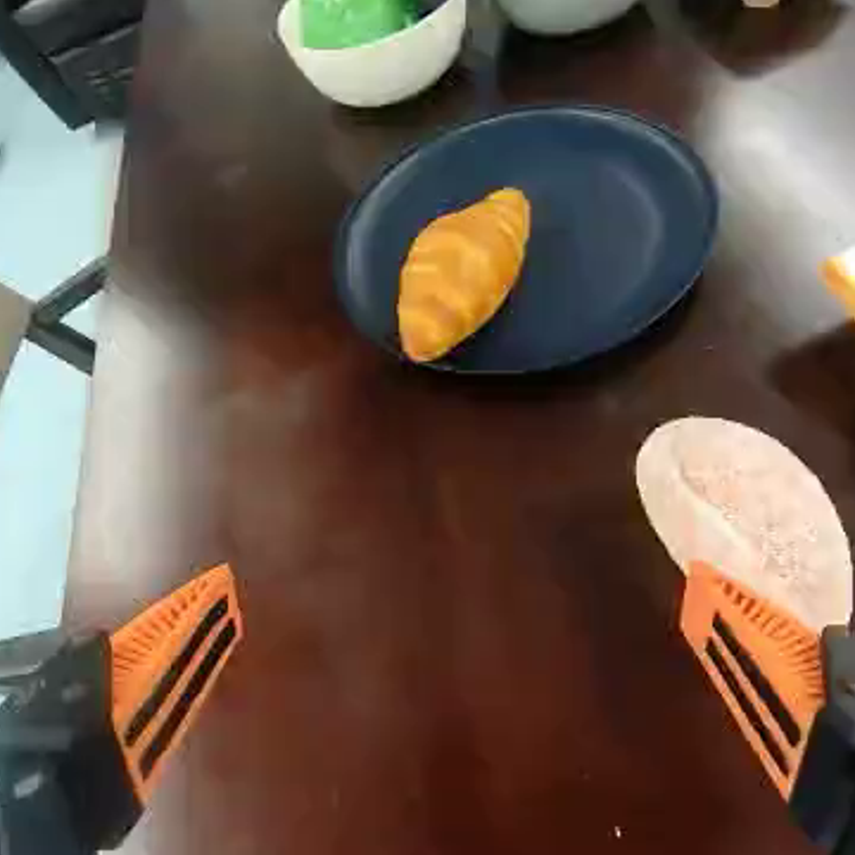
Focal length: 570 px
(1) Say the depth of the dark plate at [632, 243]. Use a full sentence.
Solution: From the lens, the dark plate at [632, 243] is about 14.6 inches away.
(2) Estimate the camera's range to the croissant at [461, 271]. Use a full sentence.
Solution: The croissant at [461, 271] sits 12.9 inches from the camera.
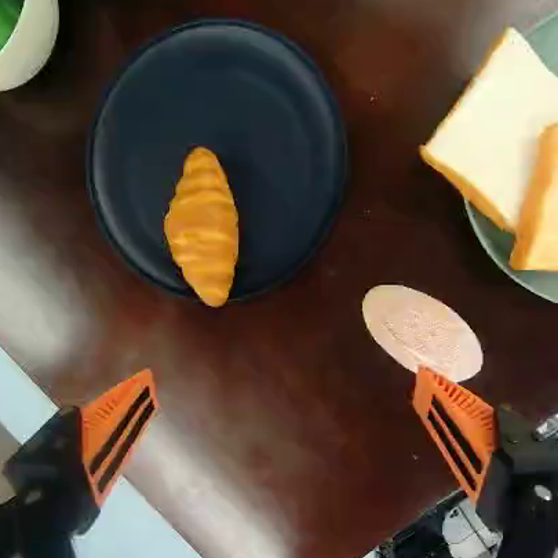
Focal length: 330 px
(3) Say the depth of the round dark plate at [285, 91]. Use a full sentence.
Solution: From the lens, the round dark plate at [285, 91] is about 12.0 inches away.
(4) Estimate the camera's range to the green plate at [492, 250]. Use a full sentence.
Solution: The green plate at [492, 250] sits 11.3 inches from the camera.
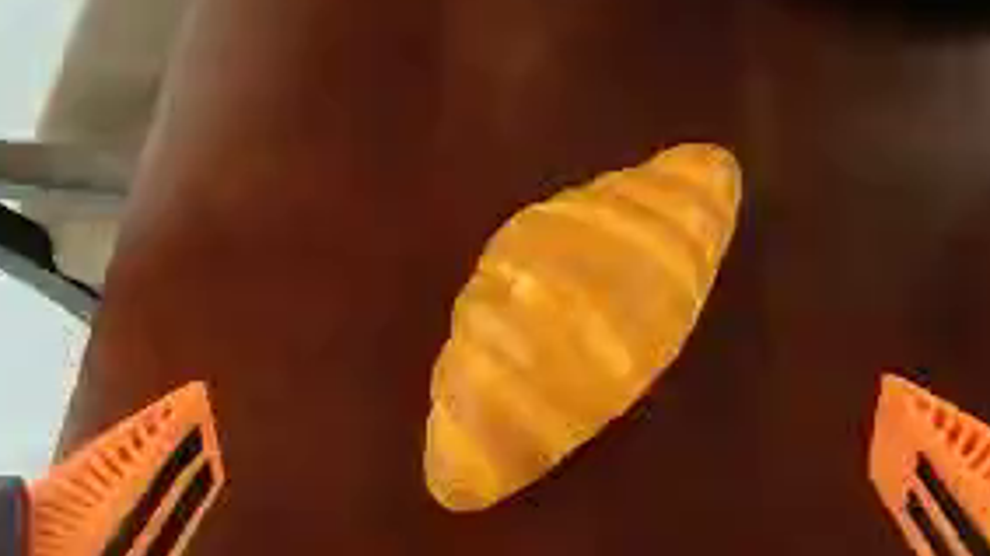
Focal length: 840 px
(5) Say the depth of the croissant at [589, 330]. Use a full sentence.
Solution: From the lens, the croissant at [589, 330] is about 9.4 inches away.
